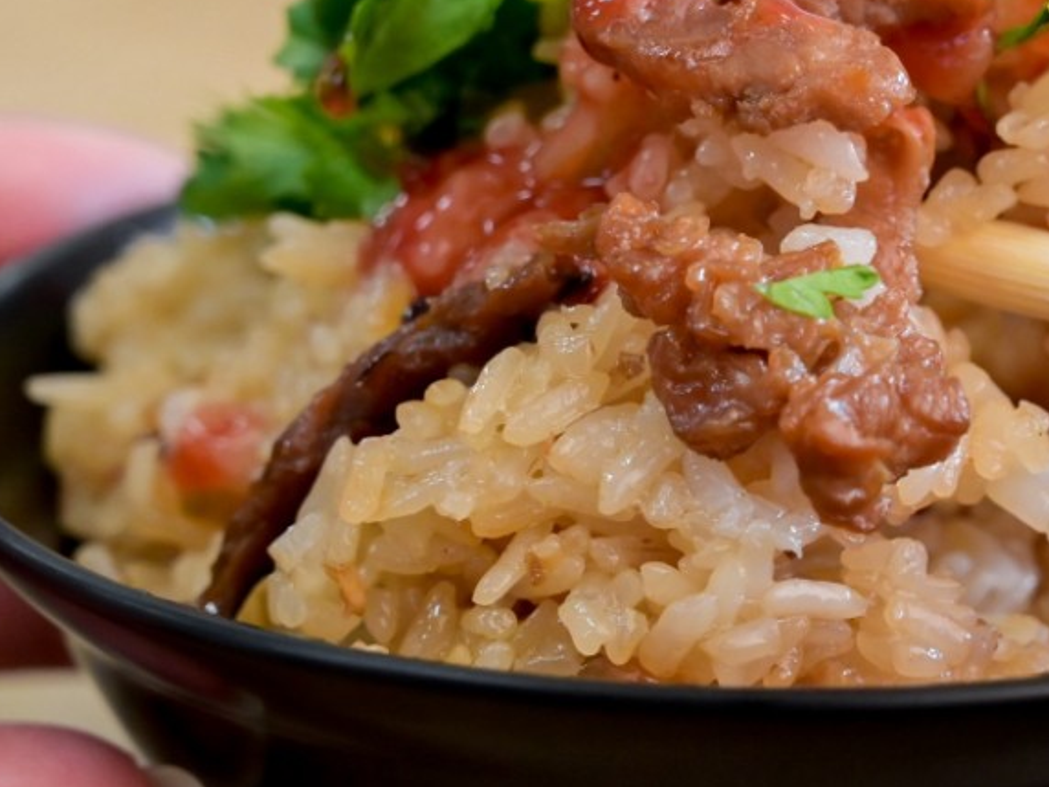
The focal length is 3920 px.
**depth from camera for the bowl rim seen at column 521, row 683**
About 9.8 in.

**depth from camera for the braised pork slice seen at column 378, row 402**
About 11.0 in.

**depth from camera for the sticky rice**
About 10.4 in.

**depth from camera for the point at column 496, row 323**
About 10.9 in.

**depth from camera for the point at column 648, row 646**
About 10.4 in.

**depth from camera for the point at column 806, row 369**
About 10.1 in.

